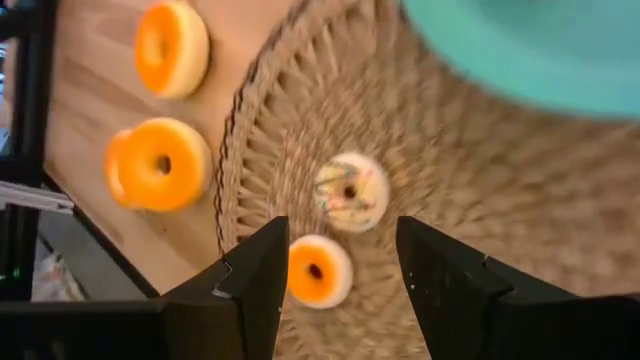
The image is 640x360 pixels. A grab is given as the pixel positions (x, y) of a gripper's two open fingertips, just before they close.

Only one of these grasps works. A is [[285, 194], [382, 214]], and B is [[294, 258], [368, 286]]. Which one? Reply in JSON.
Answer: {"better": "B", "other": "misses"}

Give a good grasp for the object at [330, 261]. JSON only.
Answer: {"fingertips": [[285, 254], [381, 282]]}

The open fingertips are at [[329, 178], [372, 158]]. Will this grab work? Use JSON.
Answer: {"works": false, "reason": "too_narrow"}

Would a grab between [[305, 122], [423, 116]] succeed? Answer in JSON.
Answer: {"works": false, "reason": "misses"}

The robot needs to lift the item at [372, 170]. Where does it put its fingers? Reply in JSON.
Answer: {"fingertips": [[343, 138], [372, 244]]}

